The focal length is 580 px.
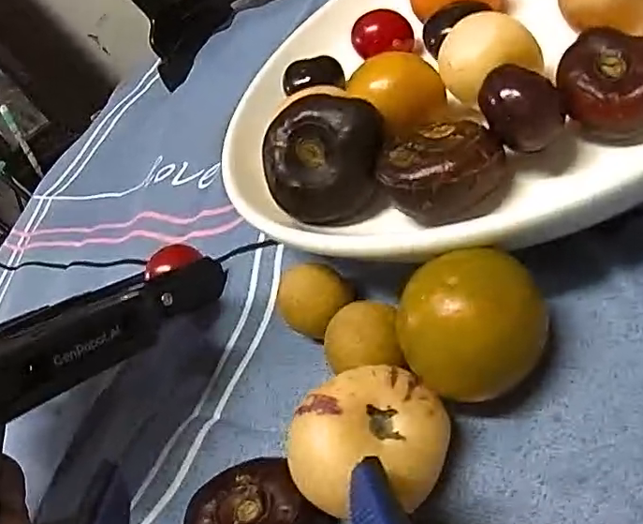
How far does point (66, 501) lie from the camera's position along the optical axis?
0.711 feet

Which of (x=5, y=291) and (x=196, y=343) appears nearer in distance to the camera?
(x=196, y=343)

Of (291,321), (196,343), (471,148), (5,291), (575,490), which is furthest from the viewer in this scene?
(5,291)

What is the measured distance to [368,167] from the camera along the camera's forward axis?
7.82 inches

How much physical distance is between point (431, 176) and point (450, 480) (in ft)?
0.289

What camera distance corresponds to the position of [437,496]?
0.451 feet

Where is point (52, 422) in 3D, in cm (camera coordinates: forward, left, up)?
(26.6, 13.8, -8.2)

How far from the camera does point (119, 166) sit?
1.475ft

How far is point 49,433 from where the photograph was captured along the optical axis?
0.261 metres

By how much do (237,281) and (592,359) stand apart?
158 mm

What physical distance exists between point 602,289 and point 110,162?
1.389 feet

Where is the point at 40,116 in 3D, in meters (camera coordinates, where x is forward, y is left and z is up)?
(1.554, 0.830, 0.461)

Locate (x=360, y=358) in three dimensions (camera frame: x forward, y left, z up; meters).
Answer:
(0.157, -0.011, -0.026)

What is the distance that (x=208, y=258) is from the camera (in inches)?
9.94

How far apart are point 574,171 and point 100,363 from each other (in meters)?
0.165

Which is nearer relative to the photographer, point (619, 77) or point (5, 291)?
point (619, 77)

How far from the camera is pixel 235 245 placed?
26.8 cm

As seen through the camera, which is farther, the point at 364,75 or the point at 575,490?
the point at 364,75

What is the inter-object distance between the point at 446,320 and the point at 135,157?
371 millimetres

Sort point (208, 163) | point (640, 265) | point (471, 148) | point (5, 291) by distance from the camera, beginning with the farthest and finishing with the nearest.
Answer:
point (5, 291) → point (208, 163) → point (471, 148) → point (640, 265)

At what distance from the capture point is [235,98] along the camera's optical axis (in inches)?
15.45

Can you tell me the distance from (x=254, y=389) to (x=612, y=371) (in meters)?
0.125

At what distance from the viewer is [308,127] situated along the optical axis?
0.202m
